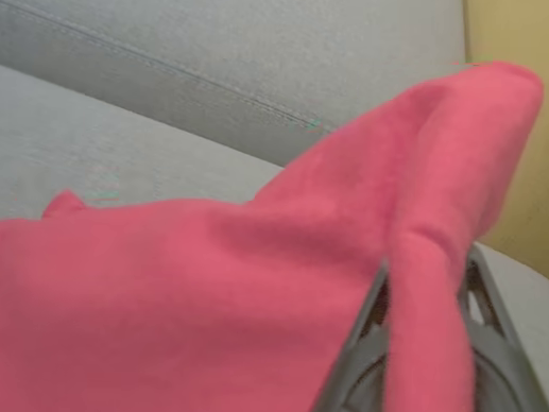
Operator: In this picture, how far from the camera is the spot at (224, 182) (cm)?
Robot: 33.3 cm.
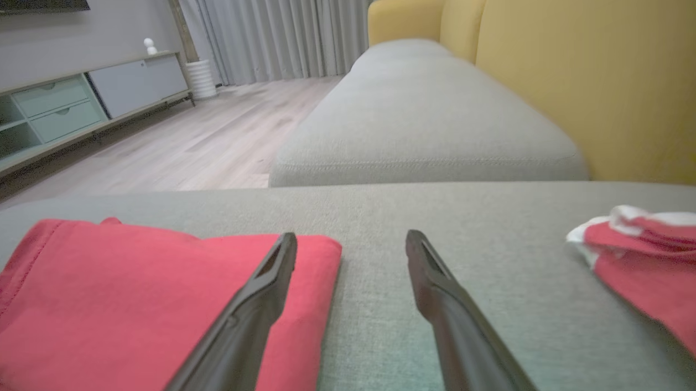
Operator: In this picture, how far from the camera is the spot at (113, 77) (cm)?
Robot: 190.7 cm.
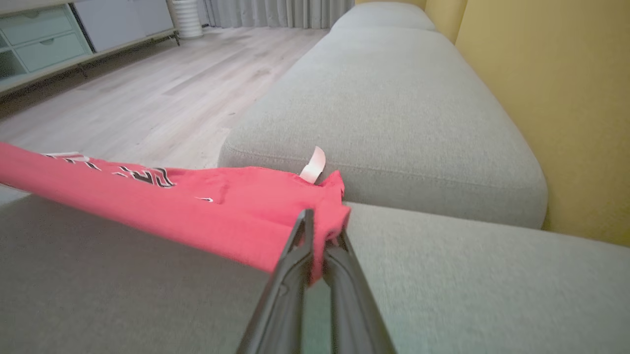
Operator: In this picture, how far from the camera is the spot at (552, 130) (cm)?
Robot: 39.4 cm.
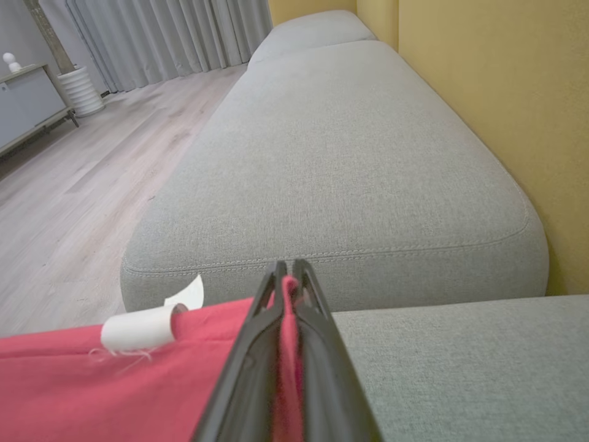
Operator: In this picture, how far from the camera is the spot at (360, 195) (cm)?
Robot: 37.3 cm.
